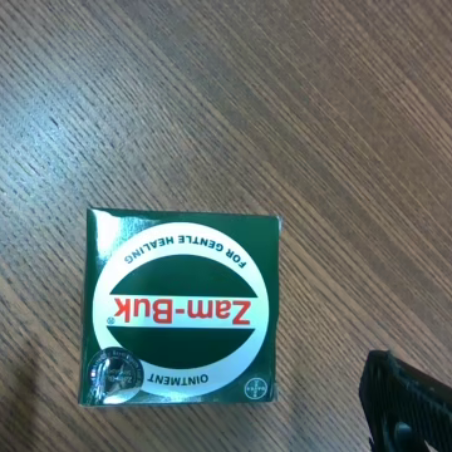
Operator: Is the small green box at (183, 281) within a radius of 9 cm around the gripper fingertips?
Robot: yes
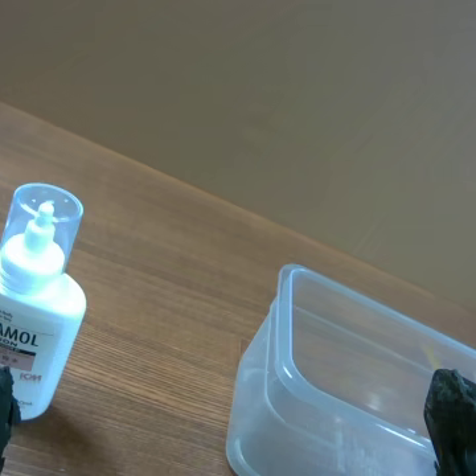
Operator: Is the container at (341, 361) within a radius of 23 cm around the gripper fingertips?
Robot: no
